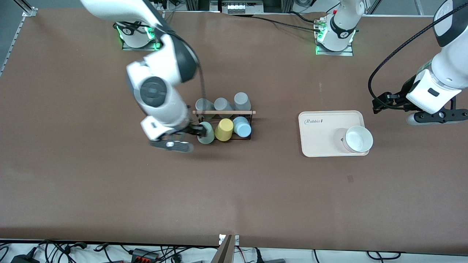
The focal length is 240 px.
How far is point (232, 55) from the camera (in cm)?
124.3
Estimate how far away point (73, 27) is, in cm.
130.7
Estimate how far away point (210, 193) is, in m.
1.028
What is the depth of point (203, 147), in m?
1.096
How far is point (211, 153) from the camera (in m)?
1.086
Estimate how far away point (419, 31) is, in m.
1.309
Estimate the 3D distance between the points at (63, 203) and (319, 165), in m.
1.119
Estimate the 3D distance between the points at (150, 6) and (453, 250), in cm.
139.3
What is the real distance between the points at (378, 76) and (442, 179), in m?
0.548
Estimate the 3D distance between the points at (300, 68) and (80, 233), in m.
1.252
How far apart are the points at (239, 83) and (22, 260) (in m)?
1.178
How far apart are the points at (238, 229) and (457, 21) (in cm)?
89.6
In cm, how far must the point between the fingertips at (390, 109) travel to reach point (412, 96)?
21.4
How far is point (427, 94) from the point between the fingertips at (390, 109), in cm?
21.5
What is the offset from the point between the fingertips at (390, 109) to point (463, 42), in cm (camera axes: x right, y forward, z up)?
-5.3, -27.9, 9.4
